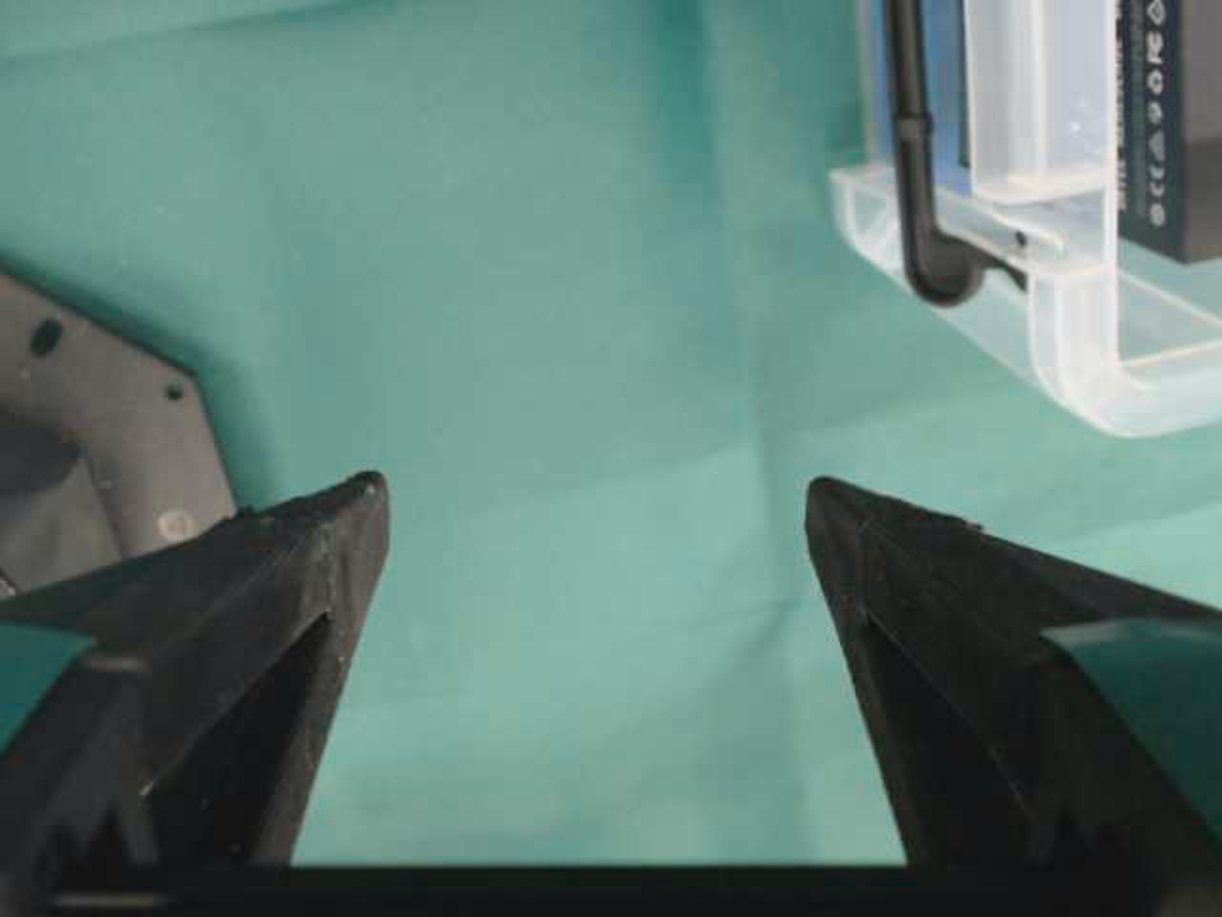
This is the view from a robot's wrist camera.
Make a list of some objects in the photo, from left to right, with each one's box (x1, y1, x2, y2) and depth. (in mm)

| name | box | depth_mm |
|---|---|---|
| clear plastic container | [832, 0, 1222, 437] | 303 |
| black box | [1117, 0, 1222, 264] | 300 |

